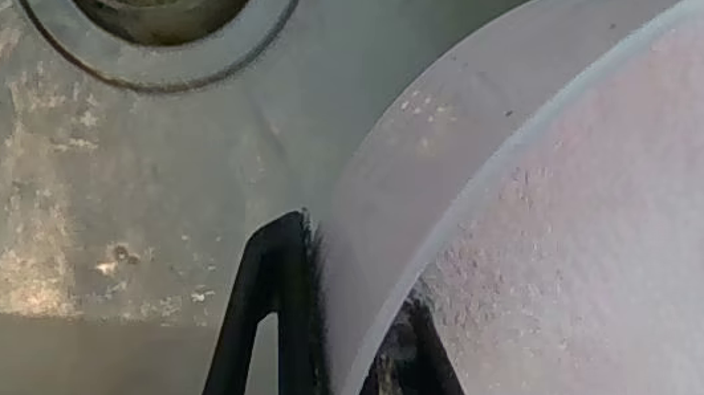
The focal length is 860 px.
the spot at x=375, y=5 depth value	36.9 cm.
measured depth of the spot at x=308, y=36	35.5 cm.
the spot at x=268, y=72 z-depth	34.9 cm.
